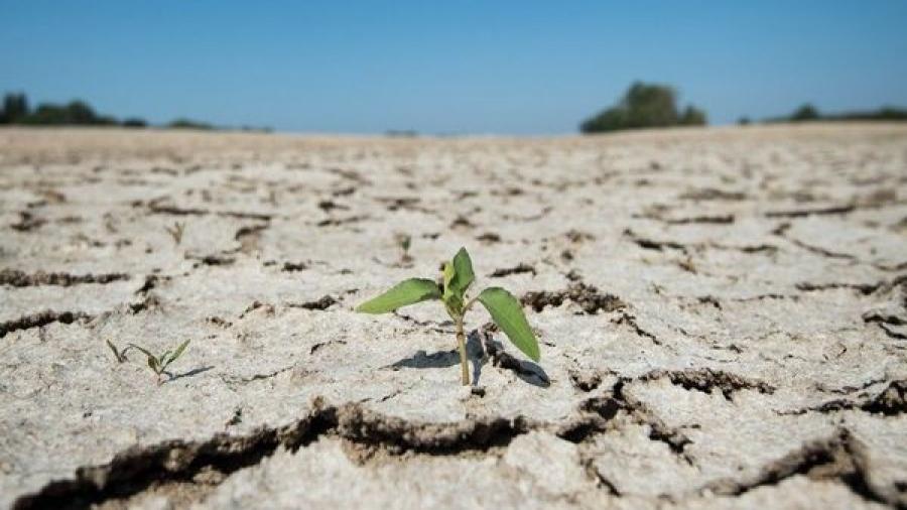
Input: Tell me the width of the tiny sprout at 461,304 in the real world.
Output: about 79 millimeters
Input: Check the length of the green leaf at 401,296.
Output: about 39 millimeters
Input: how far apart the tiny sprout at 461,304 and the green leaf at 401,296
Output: about 34 millimeters
